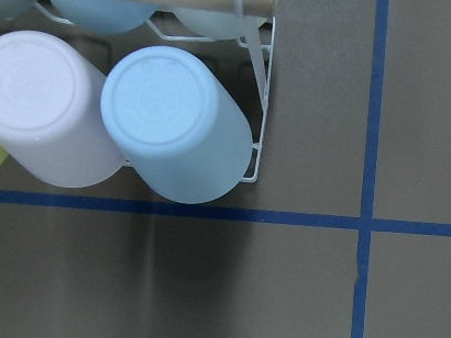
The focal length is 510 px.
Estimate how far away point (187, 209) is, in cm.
40.0
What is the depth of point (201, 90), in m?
0.243
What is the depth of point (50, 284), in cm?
39.6
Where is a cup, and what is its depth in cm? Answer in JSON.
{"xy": [172, 117], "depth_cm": 24.1}
